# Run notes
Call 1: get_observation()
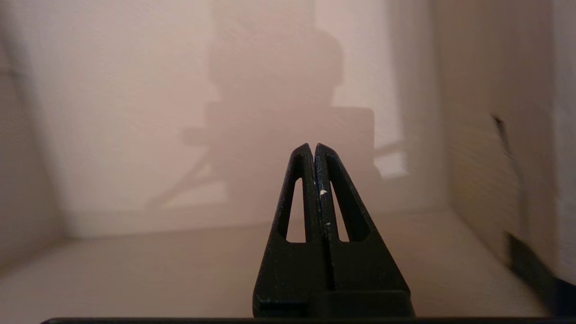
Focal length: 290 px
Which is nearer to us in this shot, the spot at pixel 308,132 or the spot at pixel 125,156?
The spot at pixel 308,132 is closer to the camera.

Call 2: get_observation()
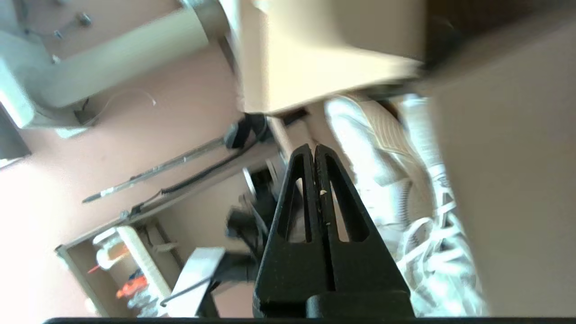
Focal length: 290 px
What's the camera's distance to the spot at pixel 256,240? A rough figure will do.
The depth is 562 mm.

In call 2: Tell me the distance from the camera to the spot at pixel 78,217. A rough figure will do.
It's roughly 1409 mm from the lens.

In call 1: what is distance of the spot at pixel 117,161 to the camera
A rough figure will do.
Depth: 207 mm.

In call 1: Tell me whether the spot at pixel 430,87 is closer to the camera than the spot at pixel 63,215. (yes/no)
yes

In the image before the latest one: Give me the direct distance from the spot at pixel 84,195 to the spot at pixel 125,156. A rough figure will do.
Best guess: 50 mm.

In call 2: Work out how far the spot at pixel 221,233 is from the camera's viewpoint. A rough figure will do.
Close to 1534 mm.

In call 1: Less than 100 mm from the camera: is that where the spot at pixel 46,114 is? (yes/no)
no

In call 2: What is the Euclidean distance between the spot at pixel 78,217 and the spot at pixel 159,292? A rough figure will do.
It's about 610 mm.

